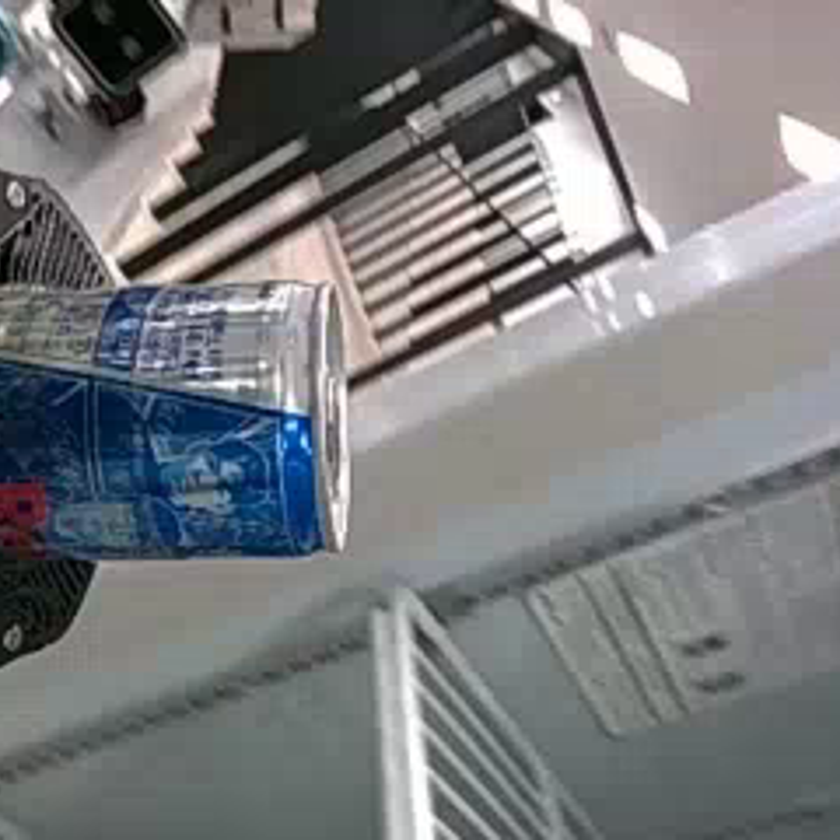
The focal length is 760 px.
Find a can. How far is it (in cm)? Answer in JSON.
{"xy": [99, 425], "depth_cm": 12.3}
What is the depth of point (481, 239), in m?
3.99
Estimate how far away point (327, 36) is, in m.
2.38
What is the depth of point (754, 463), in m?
0.29
